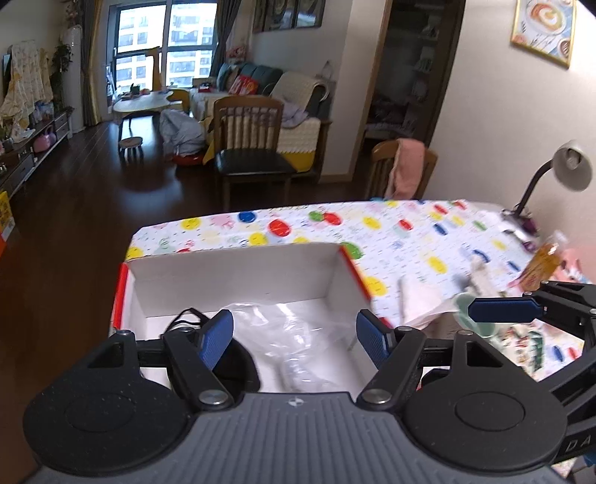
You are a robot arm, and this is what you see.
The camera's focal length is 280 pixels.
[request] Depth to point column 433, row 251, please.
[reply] About 56.6 cm.
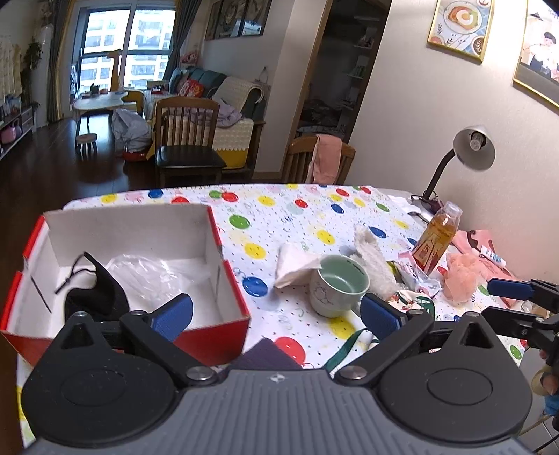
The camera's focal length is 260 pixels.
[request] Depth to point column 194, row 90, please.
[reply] About 266.3 cm.
